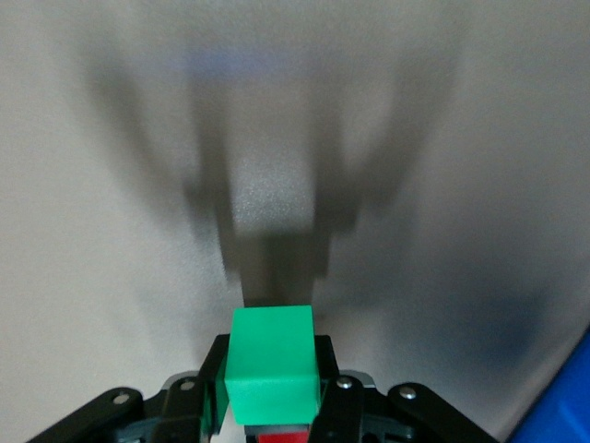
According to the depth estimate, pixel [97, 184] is 147 mm from the camera.
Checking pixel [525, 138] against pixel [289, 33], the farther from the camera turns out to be pixel [525, 138].
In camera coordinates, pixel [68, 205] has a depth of 151 mm.
